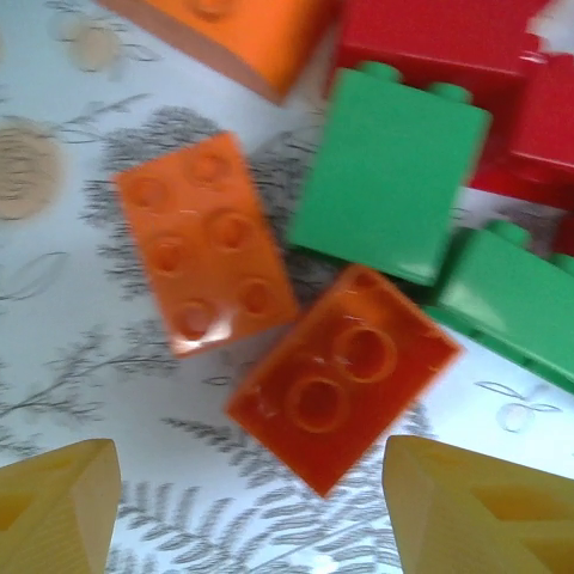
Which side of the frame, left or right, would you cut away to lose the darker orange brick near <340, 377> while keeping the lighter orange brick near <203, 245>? right
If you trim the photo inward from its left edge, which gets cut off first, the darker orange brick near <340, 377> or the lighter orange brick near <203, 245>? the lighter orange brick
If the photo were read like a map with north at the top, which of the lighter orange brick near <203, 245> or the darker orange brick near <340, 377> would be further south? the darker orange brick
